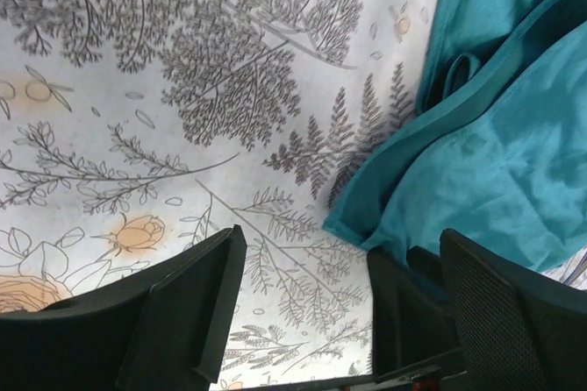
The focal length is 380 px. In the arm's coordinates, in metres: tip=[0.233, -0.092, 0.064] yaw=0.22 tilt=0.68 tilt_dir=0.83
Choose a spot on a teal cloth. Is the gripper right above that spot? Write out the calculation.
Teal cloth: pixel (502, 169)
Going straight down, the gripper lands at: (278, 176)
Offset right in the image: about 0.172 m
Offset up in the image: about -0.037 m
Image right, in the arm's axes = (cos(yaw), sin(yaw)) = (cos(0.22), sin(0.22)) = (0.976, 0.218)
Image up, in the arm's axes = (-sin(yaw), cos(yaw)) = (-0.218, 0.976)
Move = offset right * image right + offset up * image up = 0.172 * (0.976, 0.218) + (-0.037) * (-0.218, 0.976) = (0.176, 0.001) m
New position = tip + move = (0.233, -0.092) + (0.176, 0.001) = (0.409, -0.091) m
Length of the move = sqrt(0.176^2 + 0.001^2) = 0.176 m
Lined up (within 0.02 m)? 0.176 >= 0.02, so no
